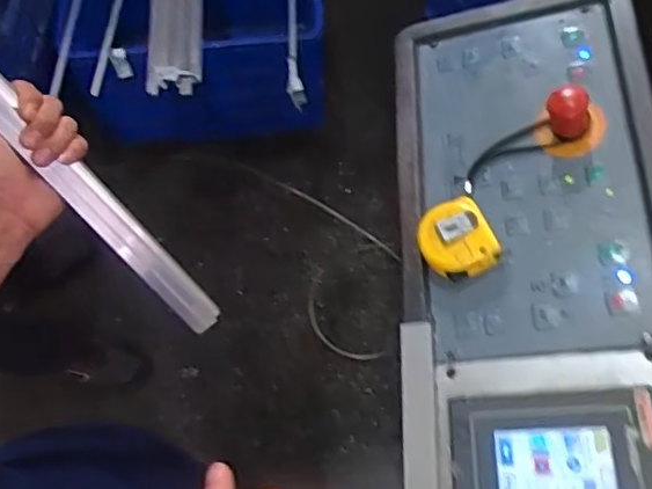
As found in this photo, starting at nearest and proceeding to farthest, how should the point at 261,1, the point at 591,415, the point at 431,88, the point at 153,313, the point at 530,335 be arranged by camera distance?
the point at 591,415 → the point at 530,335 → the point at 431,88 → the point at 153,313 → the point at 261,1

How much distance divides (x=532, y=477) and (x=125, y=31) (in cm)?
128.6

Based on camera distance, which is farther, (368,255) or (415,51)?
(368,255)

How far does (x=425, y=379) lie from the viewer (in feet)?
1.906

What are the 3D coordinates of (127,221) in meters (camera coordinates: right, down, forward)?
(-0.174, -0.020, 0.578)

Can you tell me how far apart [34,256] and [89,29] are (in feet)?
1.738

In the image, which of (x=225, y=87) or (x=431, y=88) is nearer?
(x=431, y=88)

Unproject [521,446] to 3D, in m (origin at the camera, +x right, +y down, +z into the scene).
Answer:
(0.157, 0.162, 0.522)

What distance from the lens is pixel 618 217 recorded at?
1.904 ft

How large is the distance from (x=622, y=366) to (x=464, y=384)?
5.06 inches

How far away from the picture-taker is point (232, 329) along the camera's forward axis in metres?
1.558

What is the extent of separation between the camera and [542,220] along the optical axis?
60.2 cm

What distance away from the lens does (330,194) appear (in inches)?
65.55

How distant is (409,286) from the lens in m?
0.627

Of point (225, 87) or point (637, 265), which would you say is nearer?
point (637, 265)

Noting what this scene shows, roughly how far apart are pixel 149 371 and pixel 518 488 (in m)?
1.007

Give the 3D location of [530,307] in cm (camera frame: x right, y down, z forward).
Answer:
(18.0, 5.6, 57.3)

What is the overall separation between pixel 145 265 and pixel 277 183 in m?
1.103

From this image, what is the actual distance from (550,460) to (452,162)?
29.3 cm

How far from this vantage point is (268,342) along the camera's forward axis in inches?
61.20

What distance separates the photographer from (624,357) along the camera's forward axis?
52.5 centimetres

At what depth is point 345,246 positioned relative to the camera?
160.9 cm

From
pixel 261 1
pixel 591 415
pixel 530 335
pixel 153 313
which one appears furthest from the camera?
pixel 261 1
